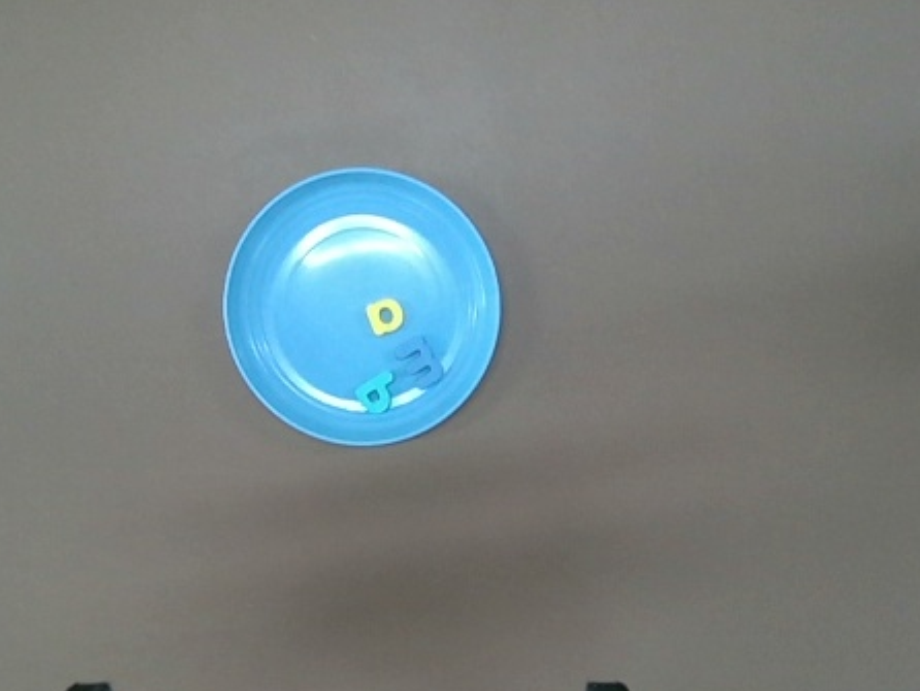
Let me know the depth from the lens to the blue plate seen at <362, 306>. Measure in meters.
0.586 meters
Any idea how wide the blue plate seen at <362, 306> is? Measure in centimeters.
19.7 centimeters
